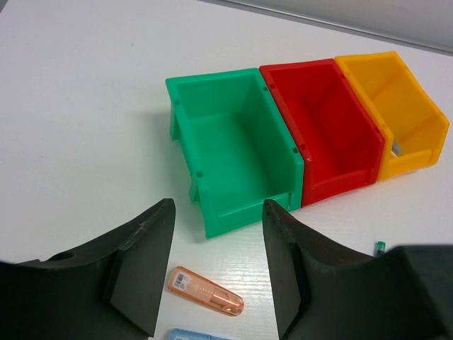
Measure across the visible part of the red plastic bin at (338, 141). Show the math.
Actual size: about 17.8 cm
Opposite edges: (308, 62), (348, 190)
Size in the image = sqrt((348 - 308)^2 + (190 - 62)^2) = 134 px
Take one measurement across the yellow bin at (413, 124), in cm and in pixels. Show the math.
Actual size: about 17.9 cm
Opposite edges: (378, 53), (419, 167)
Size in the image = sqrt((419 - 378)^2 + (167 - 53)^2) = 121 px
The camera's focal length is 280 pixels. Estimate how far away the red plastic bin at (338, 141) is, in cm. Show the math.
Distance from the camera = focal length * actual size / size in the image = 280 * 17.8 / 134 = 37.2 cm
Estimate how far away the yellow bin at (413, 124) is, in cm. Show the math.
Distance from the camera = focal length * actual size / size in the image = 280 * 17.9 / 121 = 41.4 cm
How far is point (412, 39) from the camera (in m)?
0.62
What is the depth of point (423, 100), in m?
0.39
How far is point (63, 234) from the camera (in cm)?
29.7
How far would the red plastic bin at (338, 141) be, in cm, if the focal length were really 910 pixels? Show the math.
Distance from the camera = focal length * actual size / size in the image = 910 * 17.8 / 134 = 120.9 cm
